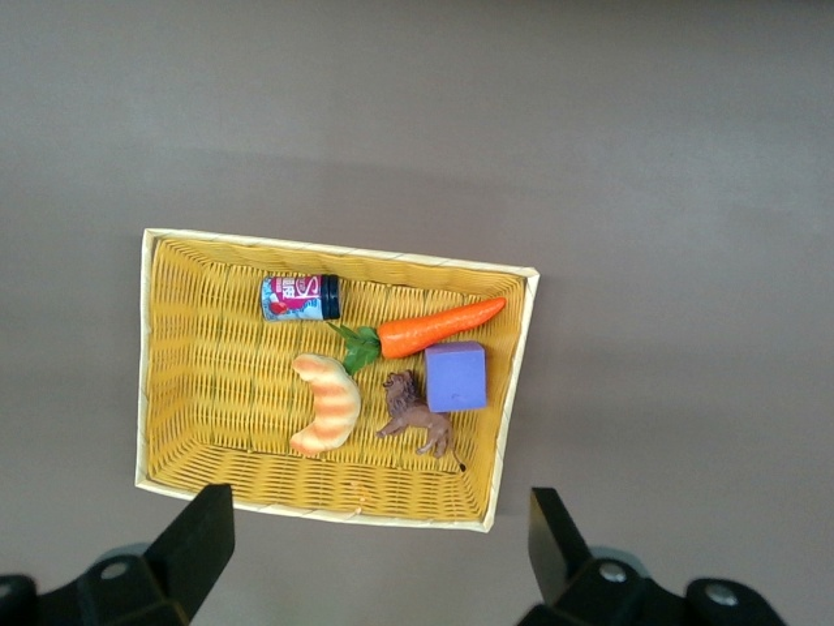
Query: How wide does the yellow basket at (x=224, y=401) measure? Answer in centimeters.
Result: 38.3 cm
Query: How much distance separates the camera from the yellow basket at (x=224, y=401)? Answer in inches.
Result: 22.8 in
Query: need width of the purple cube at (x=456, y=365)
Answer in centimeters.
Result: 6.1 cm
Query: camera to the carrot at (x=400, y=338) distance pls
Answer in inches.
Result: 21.1 in
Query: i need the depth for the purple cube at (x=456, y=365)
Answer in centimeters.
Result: 52.1 cm
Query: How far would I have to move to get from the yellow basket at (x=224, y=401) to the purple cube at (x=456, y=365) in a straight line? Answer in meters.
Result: 0.273 m
